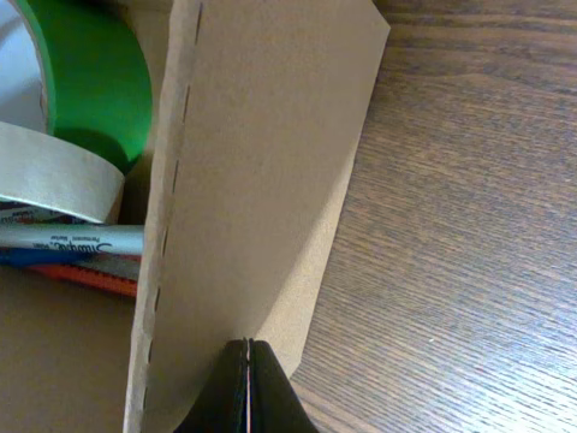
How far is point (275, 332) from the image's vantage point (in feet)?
0.423

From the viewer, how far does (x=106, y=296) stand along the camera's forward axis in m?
0.185

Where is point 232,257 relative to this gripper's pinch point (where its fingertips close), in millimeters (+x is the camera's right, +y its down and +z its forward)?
(-3, -25, -5)

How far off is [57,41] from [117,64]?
2.6 cm

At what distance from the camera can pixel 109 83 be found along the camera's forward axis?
0.153m

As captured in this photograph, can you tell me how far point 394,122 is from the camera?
0.138 m

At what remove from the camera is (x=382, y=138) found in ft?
0.460

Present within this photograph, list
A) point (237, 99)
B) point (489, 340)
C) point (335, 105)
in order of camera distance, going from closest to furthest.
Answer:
point (237, 99), point (335, 105), point (489, 340)

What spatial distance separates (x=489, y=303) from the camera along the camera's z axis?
0.137 metres

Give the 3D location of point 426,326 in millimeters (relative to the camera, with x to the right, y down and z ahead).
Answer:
(49, 40, 147)

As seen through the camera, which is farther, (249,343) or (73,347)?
(73,347)

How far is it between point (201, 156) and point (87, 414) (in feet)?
0.352

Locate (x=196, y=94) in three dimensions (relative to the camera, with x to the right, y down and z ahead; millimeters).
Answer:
(-15, -20, 63)

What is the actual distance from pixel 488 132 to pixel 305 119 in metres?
0.063

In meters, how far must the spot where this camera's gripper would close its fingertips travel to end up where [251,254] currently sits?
0.025

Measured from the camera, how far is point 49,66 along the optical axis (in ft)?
0.431

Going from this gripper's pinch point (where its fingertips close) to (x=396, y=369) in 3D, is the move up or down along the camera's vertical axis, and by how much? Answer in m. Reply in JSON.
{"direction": "down", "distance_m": 0.024}

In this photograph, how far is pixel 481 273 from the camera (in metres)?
0.136

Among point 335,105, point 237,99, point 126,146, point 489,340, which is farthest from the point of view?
point 126,146

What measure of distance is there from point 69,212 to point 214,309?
85 mm

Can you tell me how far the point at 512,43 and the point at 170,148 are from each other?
4.35 inches

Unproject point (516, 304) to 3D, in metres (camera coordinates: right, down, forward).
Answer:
(0.074, 0.029, 0.134)

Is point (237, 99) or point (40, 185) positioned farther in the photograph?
point (40, 185)

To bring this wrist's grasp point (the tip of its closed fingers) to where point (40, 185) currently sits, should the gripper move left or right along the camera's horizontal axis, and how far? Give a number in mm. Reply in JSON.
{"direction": "left", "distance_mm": 79}

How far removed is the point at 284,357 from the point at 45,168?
0.365 ft

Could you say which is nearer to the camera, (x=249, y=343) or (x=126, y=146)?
(x=249, y=343)

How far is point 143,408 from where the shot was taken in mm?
76
